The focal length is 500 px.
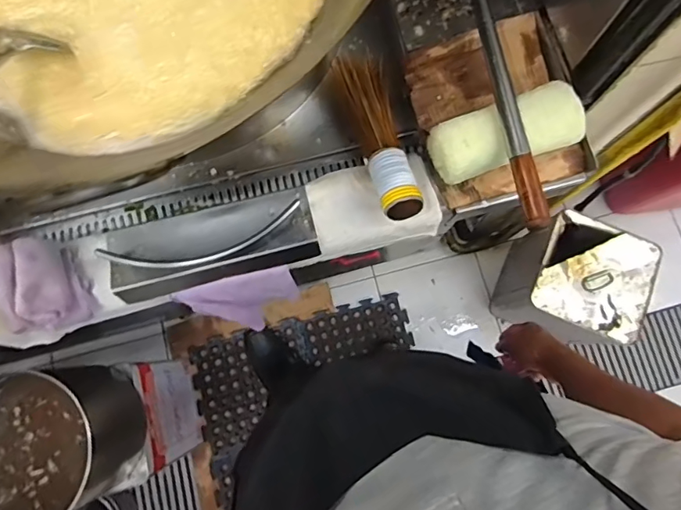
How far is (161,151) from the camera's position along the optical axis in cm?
48.7

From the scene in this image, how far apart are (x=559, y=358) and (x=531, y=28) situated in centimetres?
44.3

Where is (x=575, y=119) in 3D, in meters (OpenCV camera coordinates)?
(0.284, -0.165, 0.575)

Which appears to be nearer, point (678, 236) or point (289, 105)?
point (289, 105)

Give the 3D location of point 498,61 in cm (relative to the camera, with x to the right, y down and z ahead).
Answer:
(19.3, -23.6, 57.8)

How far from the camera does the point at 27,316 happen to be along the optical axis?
58.0 centimetres

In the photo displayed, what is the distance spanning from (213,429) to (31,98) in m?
1.026

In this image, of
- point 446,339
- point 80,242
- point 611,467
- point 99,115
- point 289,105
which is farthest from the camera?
point 446,339

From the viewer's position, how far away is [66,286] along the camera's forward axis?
60.6 centimetres

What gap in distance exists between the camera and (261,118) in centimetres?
72.9

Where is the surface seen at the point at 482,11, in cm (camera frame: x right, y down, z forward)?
(17.9, -30.7, 59.4)

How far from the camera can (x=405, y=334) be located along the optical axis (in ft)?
4.546

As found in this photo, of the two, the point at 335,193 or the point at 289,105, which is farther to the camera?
the point at 289,105

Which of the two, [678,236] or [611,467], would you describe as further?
[678,236]

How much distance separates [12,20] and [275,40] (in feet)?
0.922

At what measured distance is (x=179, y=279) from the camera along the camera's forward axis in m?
0.644

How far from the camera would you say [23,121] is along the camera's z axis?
536 millimetres

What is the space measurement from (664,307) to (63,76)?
5.263 feet

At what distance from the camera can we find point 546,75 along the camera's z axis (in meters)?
0.645

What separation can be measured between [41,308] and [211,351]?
835mm

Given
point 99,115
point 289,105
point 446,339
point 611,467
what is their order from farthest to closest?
point 446,339 → point 289,105 → point 99,115 → point 611,467

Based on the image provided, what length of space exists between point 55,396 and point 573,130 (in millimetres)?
943

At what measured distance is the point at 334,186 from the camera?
25.27 inches
